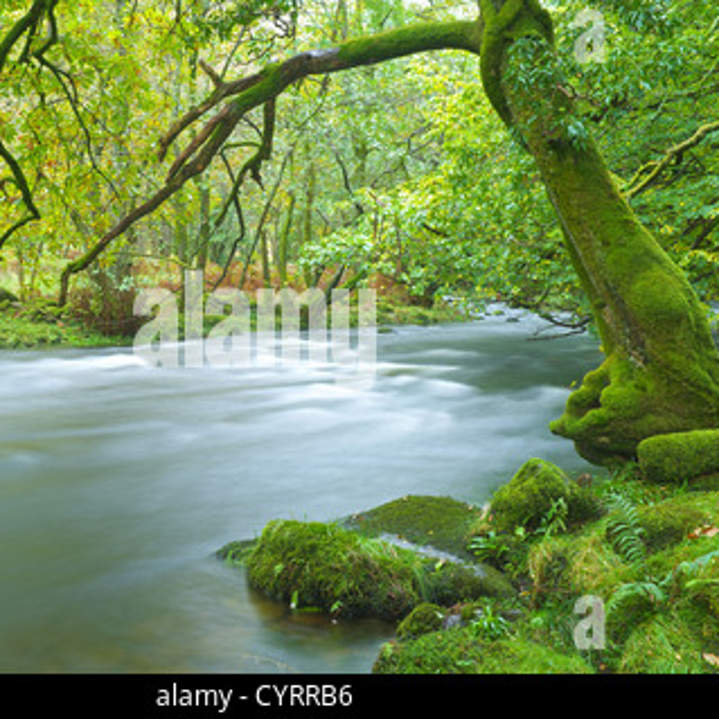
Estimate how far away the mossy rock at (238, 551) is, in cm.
589.8
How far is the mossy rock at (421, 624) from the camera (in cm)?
418.2
